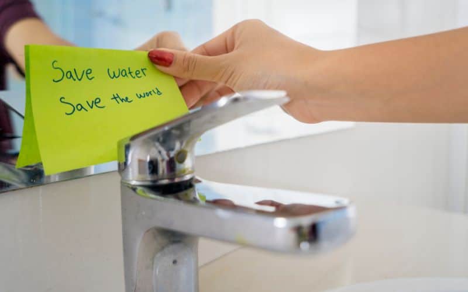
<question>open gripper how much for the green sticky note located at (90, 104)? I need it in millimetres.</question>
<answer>Somewhere near 69 mm.</answer>
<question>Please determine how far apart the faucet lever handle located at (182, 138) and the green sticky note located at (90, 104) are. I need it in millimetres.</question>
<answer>It's about 71 mm.</answer>
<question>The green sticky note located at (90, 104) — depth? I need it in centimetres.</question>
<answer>Its depth is about 38.0 cm.</answer>
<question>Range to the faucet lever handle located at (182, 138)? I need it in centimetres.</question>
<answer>About 34.2 cm.</answer>
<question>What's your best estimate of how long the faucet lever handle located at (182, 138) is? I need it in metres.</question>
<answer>It's 0.096 m long.</answer>
